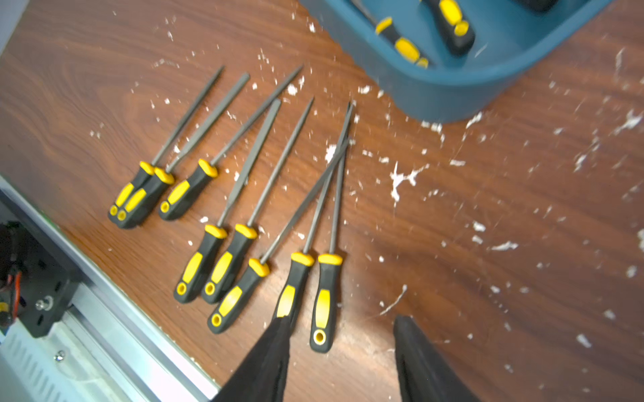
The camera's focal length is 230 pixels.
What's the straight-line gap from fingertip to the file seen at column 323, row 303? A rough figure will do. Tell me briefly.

My estimate: 6 centimetres.

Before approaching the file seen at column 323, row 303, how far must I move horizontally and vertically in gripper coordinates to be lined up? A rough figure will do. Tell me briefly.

It's 1 centimetre to the left and 4 centimetres down.

